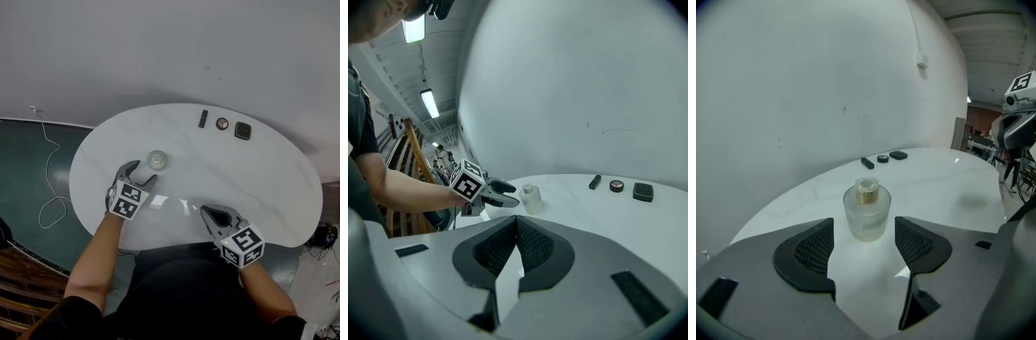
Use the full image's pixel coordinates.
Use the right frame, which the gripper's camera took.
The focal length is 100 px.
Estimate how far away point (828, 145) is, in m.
0.36
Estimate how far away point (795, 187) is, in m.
0.28
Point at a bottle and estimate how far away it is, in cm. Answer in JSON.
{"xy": [867, 213], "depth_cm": 11.5}
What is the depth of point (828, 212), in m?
0.20
